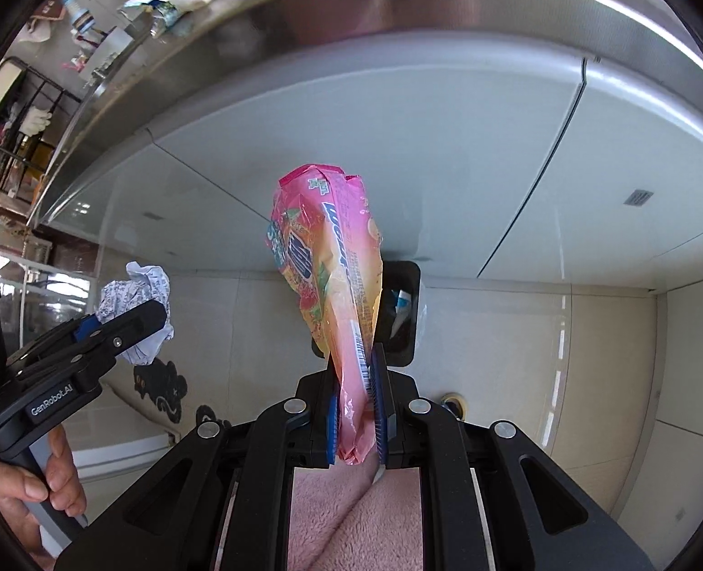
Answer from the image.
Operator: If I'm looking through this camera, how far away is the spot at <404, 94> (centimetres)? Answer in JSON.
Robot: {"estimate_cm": 15.3}
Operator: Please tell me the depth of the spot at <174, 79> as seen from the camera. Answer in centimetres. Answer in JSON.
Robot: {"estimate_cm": 11.0}
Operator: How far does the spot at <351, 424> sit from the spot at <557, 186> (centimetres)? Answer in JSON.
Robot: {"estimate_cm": 29.4}
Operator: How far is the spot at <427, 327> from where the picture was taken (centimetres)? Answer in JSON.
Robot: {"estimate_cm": 78.6}
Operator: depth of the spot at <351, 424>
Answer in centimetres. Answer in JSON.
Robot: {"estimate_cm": 9.1}
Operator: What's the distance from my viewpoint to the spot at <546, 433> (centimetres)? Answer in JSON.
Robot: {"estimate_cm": 62.5}
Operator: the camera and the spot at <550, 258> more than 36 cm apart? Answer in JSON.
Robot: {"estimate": true}
